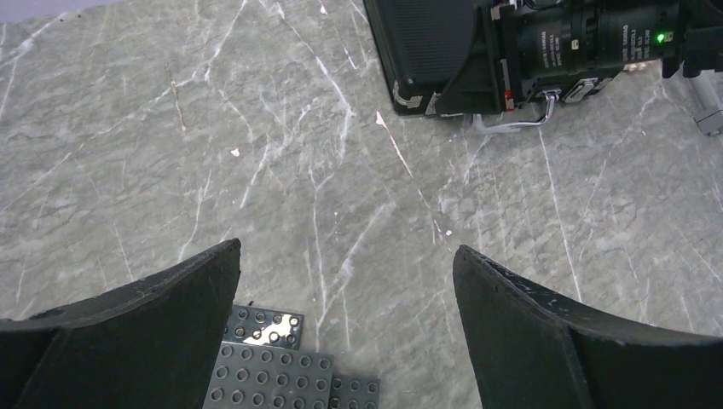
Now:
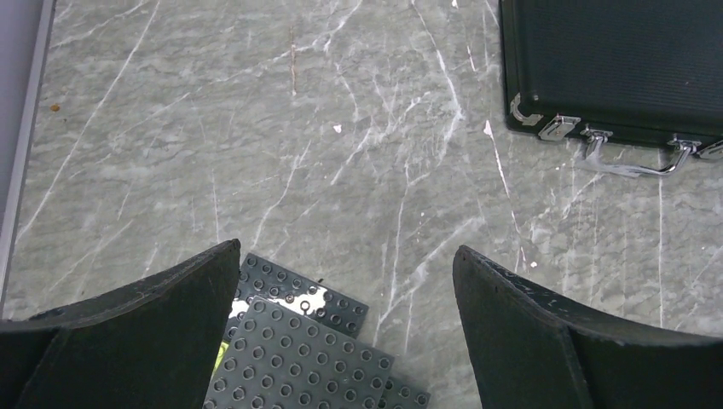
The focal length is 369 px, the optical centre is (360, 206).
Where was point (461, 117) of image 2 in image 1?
[352, 114]
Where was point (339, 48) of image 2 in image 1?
[220, 74]
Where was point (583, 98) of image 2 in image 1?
[452, 72]
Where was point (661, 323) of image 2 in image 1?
[567, 253]
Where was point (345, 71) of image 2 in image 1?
[231, 95]
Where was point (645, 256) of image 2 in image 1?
[542, 199]
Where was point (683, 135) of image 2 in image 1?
[546, 87]
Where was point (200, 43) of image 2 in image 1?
[72, 99]
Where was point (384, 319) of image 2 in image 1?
[322, 322]
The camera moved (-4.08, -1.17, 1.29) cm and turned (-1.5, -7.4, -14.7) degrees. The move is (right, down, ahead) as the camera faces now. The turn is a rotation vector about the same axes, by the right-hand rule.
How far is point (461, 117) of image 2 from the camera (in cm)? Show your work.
Match in image 1: (352, 114)
Lens distortion: small
Without the rotation = (352, 114) rotated by (1.5, 7.4, 14.7) degrees = (425, 110)
Disparity in x = 425 - 461 = -36 px
Pixels from centre = 425 - 360 = 65 px
Depth = (focal length · move right - pixels from centre · move ahead) / disparity = (369 · (-4.08) - 65 · 1.29) / (-36) = (-1505.52 - 83.85) / (-36) = -1589.37 / (-36) = 44.1 cm
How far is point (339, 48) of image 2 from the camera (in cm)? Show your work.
Match in image 1: (220, 74)
Lens distortion: small
Without the rotation = (220, 74) rotated by (1.5, 7.4, 14.7) degrees = (308, 43)
Disparity in x = 308 - 339 = -31 px
Pixels from centre = 308 - 360 = -52 px
Depth = (focal length · move right - pixels from centre · move ahead) / disparity = (369 · (-4.08) - (-52) · 1.29) / (-31) = (-1505.52 - (-67.08)) / (-31) = -1438.44 / (-31) = 46.4 cm
